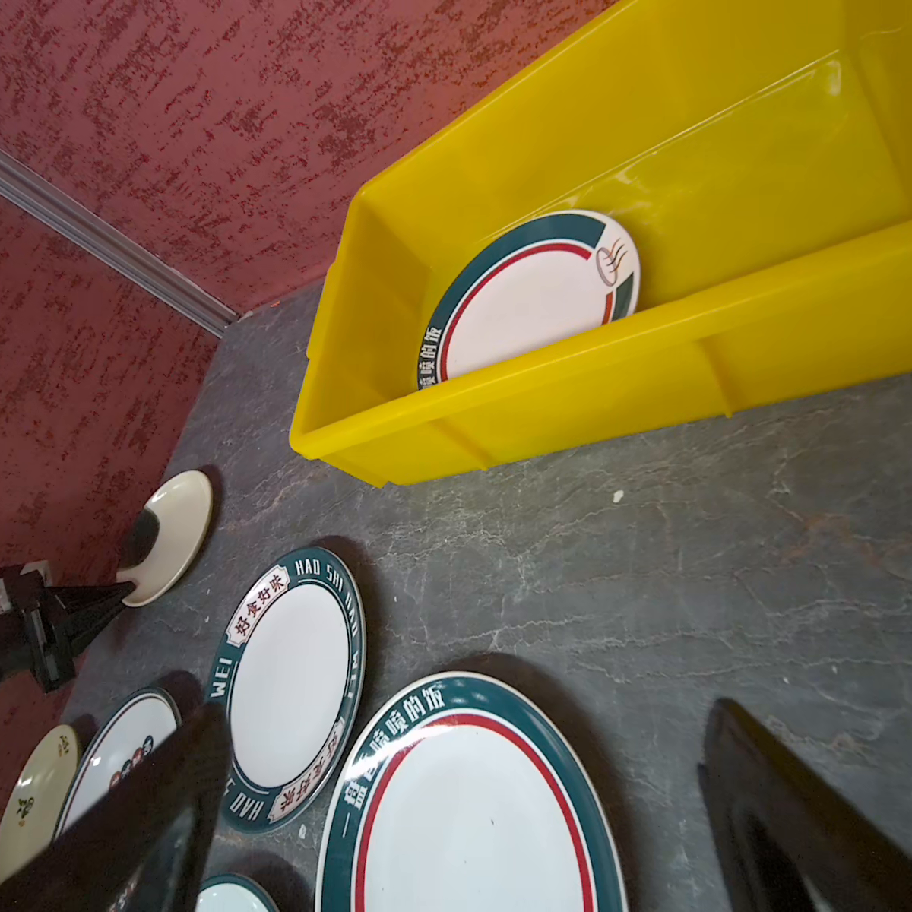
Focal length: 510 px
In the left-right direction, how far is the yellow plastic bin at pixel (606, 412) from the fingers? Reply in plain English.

The horizontal offset in the image from the tool tip to the yellow plastic bin at pixel (606, 412) is 8.1 cm right.

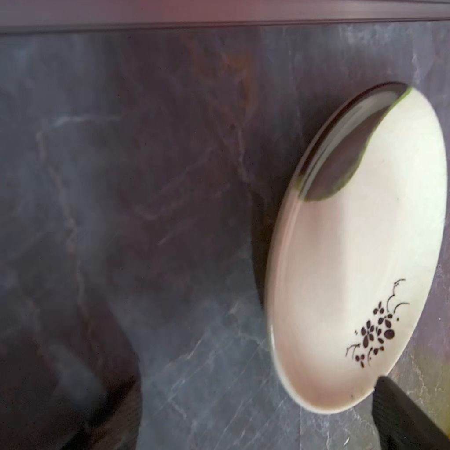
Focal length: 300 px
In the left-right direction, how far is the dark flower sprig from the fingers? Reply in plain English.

The horizontal offset in the image from the tool tip to the dark flower sprig is 6.9 cm right.

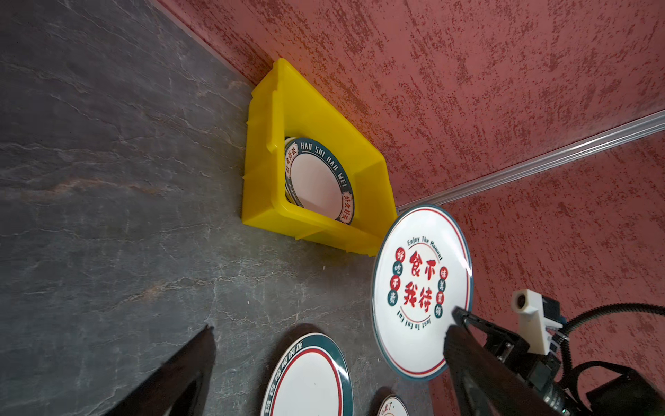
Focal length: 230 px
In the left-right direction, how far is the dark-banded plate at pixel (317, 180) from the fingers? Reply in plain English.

The horizontal offset in the image from the tool tip to the dark-banded plate at pixel (317, 180) is 2.4 cm left.

